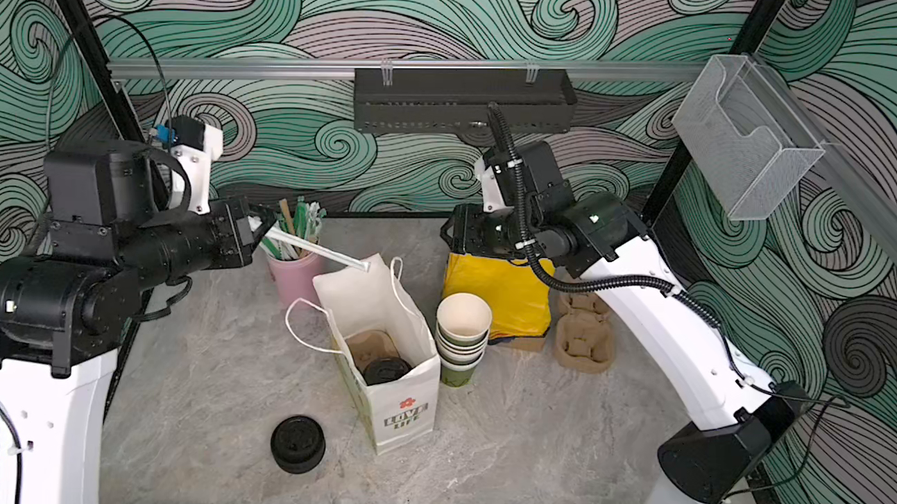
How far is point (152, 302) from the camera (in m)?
1.075
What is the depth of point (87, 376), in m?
0.348
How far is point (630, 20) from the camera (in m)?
0.914
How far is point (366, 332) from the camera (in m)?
0.964
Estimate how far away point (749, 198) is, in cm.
81.3
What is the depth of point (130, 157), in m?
0.380
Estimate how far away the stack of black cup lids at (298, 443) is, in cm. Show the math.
True size ~ 9.2 cm
Opposite edges: (272, 433), (323, 453)
Apparent size = sqrt((323 - 272)**2 + (453 - 433)**2) = 55 px
Focal length ~ 500 px
Distance = focal length * true size / apparent size = 500 * 9.2 / 55 = 83.6 cm
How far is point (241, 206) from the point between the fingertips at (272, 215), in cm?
9.8
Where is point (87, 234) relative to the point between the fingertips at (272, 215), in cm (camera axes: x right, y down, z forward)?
-9.1, 3.0, -19.9
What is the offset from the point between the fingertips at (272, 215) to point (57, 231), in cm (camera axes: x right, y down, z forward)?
-11.5, 2.8, -19.6
